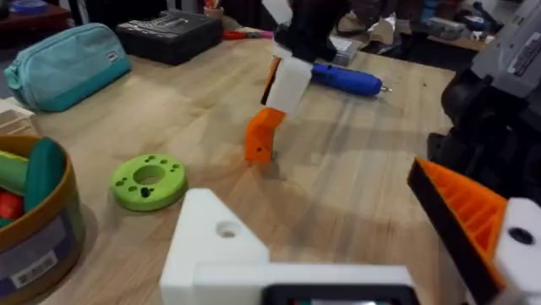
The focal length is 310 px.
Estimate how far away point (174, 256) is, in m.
0.119
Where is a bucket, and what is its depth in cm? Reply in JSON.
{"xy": [34, 229], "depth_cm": 23.3}
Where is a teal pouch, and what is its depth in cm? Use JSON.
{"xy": [63, 63], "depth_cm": 51.5}
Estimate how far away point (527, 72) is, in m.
0.324
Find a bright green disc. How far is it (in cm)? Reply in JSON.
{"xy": [150, 180], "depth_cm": 40.1}
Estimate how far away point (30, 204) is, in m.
0.254
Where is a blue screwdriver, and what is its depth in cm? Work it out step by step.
Position in the image: (347, 78)
Endpoints: (344, 91), (349, 70)
Size in pixels = sqrt((349 - 344)**2 + (91 - 70)**2) = 22 px
Actual size ~ 4.6 cm
Distance from the camera = focal length * actual size / size in pixels = 310 * 4.6 / 22 = 64.8 cm
